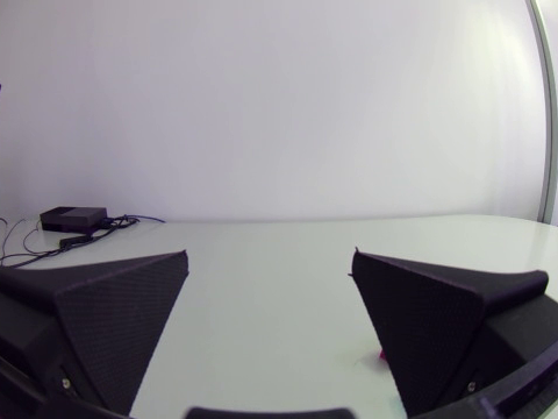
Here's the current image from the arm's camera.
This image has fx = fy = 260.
Looking at the spot at pixel (258, 101) and the spot at pixel (407, 284), what sits nearer the lens is the spot at pixel (407, 284).
In this image, the depth of the spot at pixel (343, 126) is roughly 748mm.
Taking depth into account, the spot at pixel (258, 101) and the spot at pixel (214, 85) are 140mm apart.
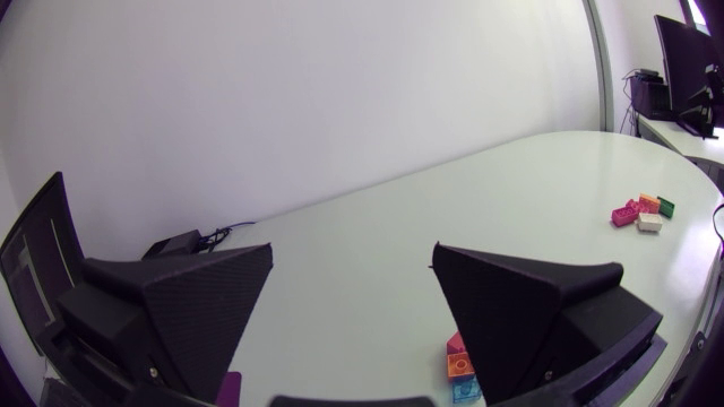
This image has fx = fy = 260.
Looking at the spot at pixel (558, 196) and the spot at pixel (275, 17), what sits nearer the lens is the spot at pixel (558, 196).
In this image, the depth of the spot at pixel (324, 259) is roughly 537mm.
Taking depth into account, the spot at pixel (493, 334) and the spot at pixel (558, 196) are 593mm apart.
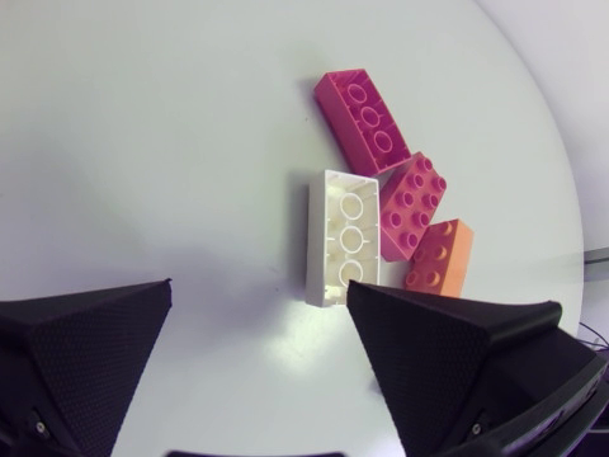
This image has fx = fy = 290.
Looking at the spot at pixel (24, 207) and the spot at pixel (206, 69), what sits nearer the lens is the spot at pixel (24, 207).
In this image, the depth of the spot at pixel (275, 363) is roughly 134mm.
Taking depth into account, the spot at pixel (289, 306) and the spot at pixel (485, 135) are 256mm apart.
